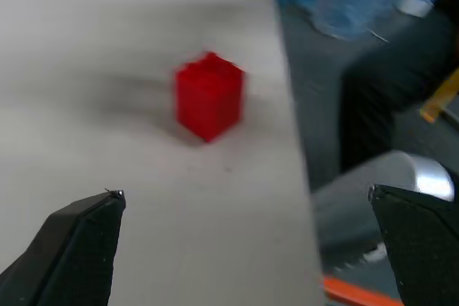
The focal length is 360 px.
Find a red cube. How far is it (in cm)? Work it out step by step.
Position in the image: (209, 83)
Endpoints: (209, 52), (209, 141)
Apparent span = 141 - 52 = 89 px
Actual span ≈ 5.2 cm
Depth = focal length * actual span / apparent span = 360 * 5.2 / 89 = 21.0 cm
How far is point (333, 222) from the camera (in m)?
0.433
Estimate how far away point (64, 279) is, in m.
0.065
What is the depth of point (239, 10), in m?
0.330
